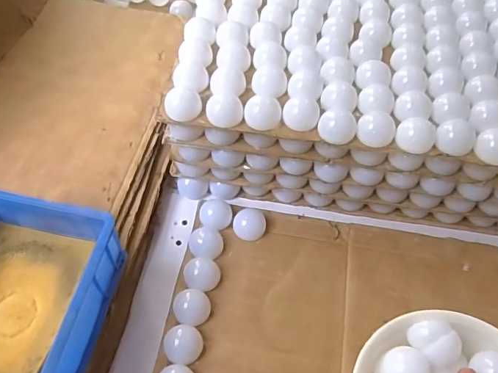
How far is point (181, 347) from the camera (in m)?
0.70
